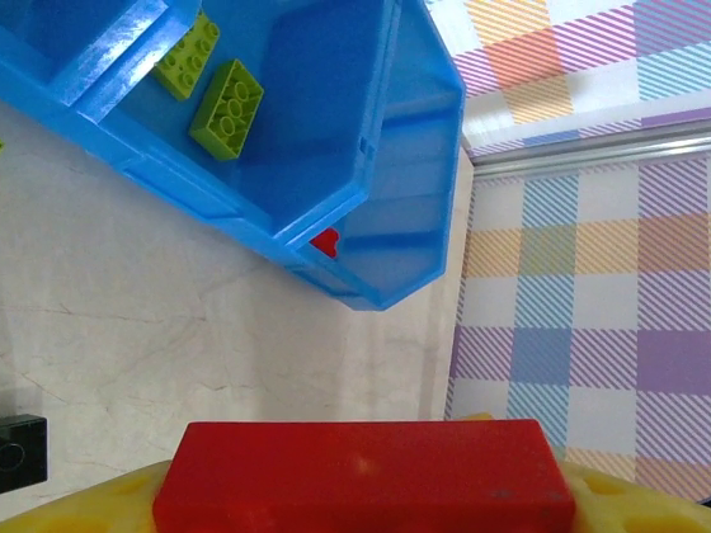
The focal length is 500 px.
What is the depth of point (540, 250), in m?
0.818
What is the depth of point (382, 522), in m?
0.073
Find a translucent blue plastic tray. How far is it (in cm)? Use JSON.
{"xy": [386, 165], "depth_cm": 50.8}
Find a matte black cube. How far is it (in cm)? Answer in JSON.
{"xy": [3, 457], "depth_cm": 22.9}
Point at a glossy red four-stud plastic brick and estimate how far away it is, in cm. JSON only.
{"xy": [363, 489], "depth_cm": 7.4}
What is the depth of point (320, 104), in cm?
35.8
